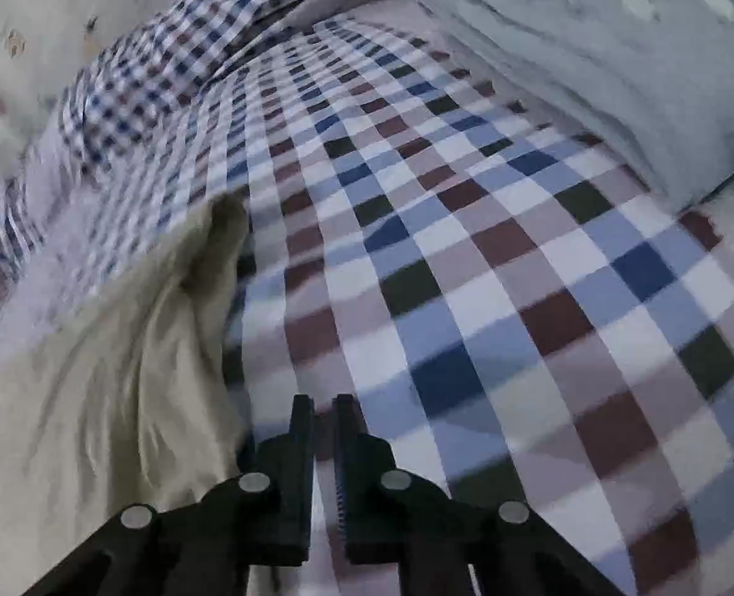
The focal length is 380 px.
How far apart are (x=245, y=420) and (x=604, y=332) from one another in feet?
0.521

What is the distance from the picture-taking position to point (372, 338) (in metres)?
0.171

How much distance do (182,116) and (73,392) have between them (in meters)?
0.608

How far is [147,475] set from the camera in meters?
0.153

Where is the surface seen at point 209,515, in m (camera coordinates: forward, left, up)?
(0.063, 0.030, -0.043)

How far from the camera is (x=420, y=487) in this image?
7.4cm

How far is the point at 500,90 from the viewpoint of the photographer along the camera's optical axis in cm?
29.3

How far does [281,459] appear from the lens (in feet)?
0.282

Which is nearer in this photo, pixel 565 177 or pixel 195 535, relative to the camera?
pixel 195 535

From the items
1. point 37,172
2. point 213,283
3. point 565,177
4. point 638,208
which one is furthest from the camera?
point 37,172

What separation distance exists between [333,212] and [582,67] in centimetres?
19.5

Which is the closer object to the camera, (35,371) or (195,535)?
(195,535)

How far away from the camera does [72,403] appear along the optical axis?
0.661 feet

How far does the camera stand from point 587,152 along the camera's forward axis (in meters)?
0.187

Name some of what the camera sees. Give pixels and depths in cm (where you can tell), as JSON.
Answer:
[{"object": "folded grey-blue garment", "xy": [626, 18]}, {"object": "checked bedspread", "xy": [483, 274], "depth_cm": 16.8}]

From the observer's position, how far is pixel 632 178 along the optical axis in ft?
0.532

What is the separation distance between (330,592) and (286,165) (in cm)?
31.7

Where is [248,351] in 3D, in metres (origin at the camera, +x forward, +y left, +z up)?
(0.190, 0.060, -0.028)
